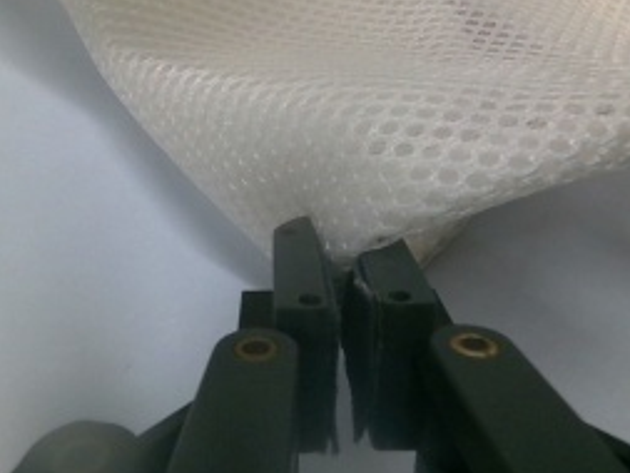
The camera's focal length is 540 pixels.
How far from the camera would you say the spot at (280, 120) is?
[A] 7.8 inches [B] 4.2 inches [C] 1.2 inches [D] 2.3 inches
[B]
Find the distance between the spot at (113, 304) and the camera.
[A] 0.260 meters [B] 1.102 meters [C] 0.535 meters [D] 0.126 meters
[D]
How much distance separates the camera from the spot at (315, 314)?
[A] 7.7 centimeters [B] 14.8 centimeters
[A]
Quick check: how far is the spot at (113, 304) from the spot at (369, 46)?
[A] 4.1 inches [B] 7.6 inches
[A]
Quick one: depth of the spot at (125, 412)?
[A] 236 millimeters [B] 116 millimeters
[B]
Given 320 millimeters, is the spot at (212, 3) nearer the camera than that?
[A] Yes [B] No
[A]
